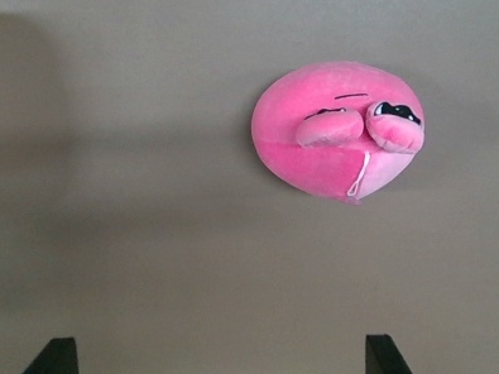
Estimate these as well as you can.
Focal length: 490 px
the toy seen at (336,126) depth estimate (cm): 42
width across the toy seen at (336,126) (cm): 16
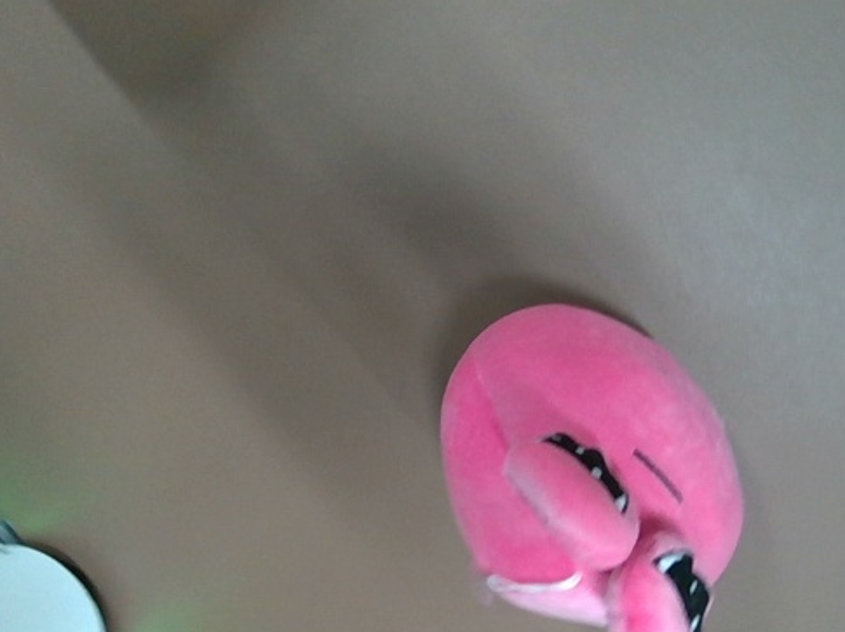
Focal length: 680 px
the toy seen at (594,484) depth estimate (cm): 26
